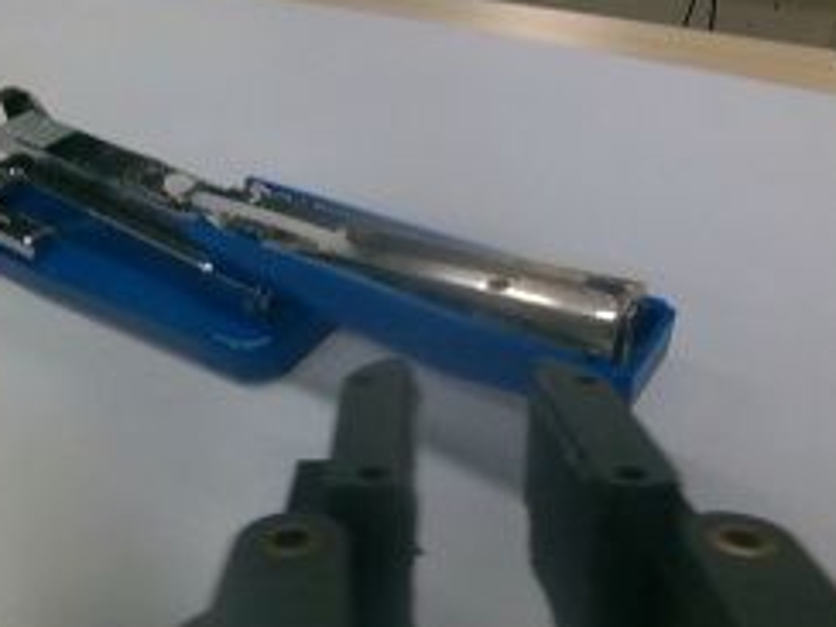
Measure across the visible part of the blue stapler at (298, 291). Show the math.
Actual size ≈ 4.4 cm
Edges: (273, 375), (327, 201)
Size in pixels = √((327 - 273)² + (375 - 201)²) = 182 px
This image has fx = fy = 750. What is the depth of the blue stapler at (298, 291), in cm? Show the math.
Depth = focal length · actual size / size in pixels = 750 · 4.4 / 182 = 18.1 cm
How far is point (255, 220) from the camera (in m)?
0.178
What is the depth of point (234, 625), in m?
0.061
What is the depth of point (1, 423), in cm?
17.9
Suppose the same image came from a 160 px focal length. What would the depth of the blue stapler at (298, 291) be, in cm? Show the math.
Depth = focal length · actual size / size in pixels = 160 · 4.4 / 182 = 3.9 cm
